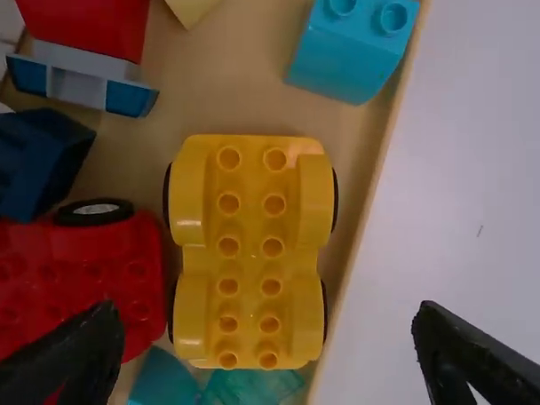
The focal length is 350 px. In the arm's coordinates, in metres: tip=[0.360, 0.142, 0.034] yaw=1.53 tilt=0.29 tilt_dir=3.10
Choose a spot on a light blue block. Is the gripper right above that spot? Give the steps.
Light blue block: pixel (353, 36)
Going straight down, the gripper lands at: (265, 270)
Offset right in the image ≈ 0.029 m
Offset up in the image ≈ 0.080 m
Image right, in the arm's axes = (cos(yaw), sin(yaw)) = (cos(1.53), sin(1.53)) = (0.041, 0.999)
Image up, in the arm's axes = (-sin(yaw), cos(yaw)) = (-0.999, 0.041)
Move = offset right * image right + offset up * image up = 0.029 * (0.041, 0.999) + 0.080 * (-0.999, 0.041) = (-0.079, 0.032) m
New position = tip + move = (0.360, 0.142) + (-0.079, 0.032) = (0.281, 0.174) m
Distance to move = sqrt((-0.079)^2 + 0.032^2) = 0.085 m
Lined up (within 0.02 m)? 0.085 >= 0.02, so no
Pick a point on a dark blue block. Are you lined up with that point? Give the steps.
Dark blue block: pixel (25, 161)
Going straight down, the gripper lands at: (265, 270)
Offset right in the image ≈ -0.076 m
Offset up in the image ≈ 0.043 m
Image right, in the arm's axes = (cos(yaw), sin(yaw)) = (cos(1.53), sin(1.53)) = (0.041, 0.999)
Image up, in the arm's axes = (-sin(yaw), cos(yaw)) = (-0.999, 0.041)
Move = offset right * image right + offset up * image up = -0.076 * (0.041, 0.999) + 0.043 * (-0.999, 0.041) = (-0.046, -0.074) m
New position = tip + move = (0.360, 0.142) + (-0.046, -0.074) = (0.314, 0.068) m
Distance to move = sqrt((-0.046)^2 + (-0.074)^2) = 0.087 m
Lined up (within 0.02 m)? 0.087 >= 0.02, so no
